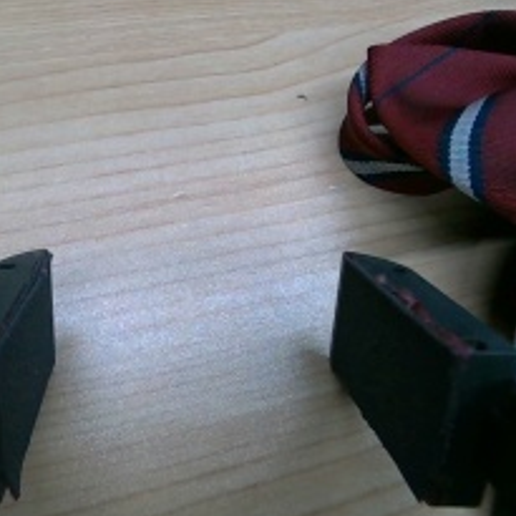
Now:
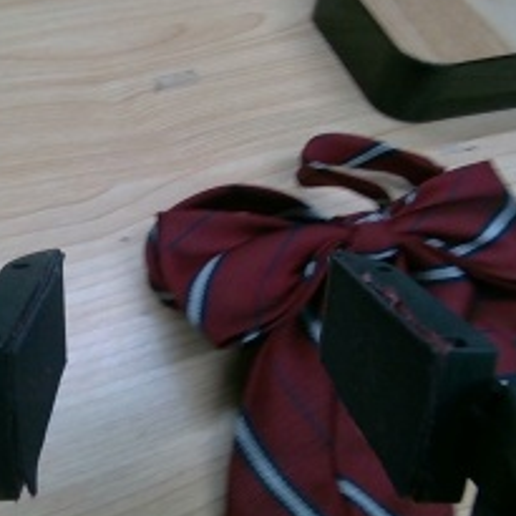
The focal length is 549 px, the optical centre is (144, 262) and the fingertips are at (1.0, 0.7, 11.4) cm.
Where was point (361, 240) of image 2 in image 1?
out of view
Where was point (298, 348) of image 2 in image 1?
out of view
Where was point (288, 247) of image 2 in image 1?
out of view
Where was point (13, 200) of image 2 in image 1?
[147, 40]
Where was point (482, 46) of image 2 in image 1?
out of view
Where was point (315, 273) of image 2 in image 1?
out of view
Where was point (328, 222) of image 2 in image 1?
out of view
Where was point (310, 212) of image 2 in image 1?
out of view
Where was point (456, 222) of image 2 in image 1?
out of view
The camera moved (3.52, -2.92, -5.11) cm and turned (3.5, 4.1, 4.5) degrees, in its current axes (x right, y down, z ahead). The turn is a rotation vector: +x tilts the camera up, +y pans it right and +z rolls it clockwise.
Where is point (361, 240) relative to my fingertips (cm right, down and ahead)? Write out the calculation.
Same point in image 1: out of view, so can't triangulate
Depth by eye ~ 16.9 cm
Right of the camera = (x - centre x) * depth / focal length = (361 - 144) * 16.9 / 549 = 6.7 cm
Down from the camera = (y - centre y) * depth / focal length = (240 - 262) * 16.9 / 549 = -0.7 cm
Offset = (right, down, depth) - fingertips = (6.7, -0.7, 16.9) - (1.0, 0.7, 11.4) = (5.7, -1.4, 5.5) cm
Between the fingers? no
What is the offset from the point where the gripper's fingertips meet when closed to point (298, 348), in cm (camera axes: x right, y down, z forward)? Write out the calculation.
Same point in image 1: out of view, so can't triangulate
Depth by eye ~ 16.5 cm
Right of the camera = (x - centre x) * depth / focal length = (298 - 144) * 16.5 / 549 = 4.6 cm
Down from the camera = (y - centre y) * depth / focal length = (348 - 262) * 16.5 / 549 = 2.6 cm
Offset = (right, down, depth) - fingertips = (4.6, 2.6, 16.5) - (1.0, 0.7, 11.4) = (3.6, 1.9, 5.1) cm
Between the fingers? no
